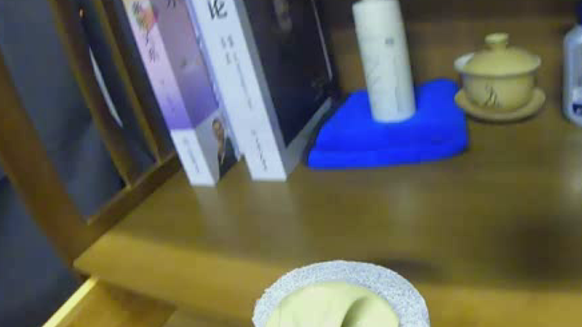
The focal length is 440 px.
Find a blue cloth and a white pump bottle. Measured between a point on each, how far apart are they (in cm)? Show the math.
Blue cloth: at (359, 143), depth: about 36.7 cm
White pump bottle: at (377, 16), depth: about 35.1 cm
Gap in the image plane: about 12.7 cm
Depth gap = 36.7 - 35.1 = 1.6 cm
Straight-line distance = sqrt(gap in the image plane^2 + depth gap^2) = sqrt(12.7^2 + 1.6^2) = 12.8 cm
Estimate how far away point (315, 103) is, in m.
0.42
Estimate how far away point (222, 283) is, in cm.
27.5
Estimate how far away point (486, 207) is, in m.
0.28
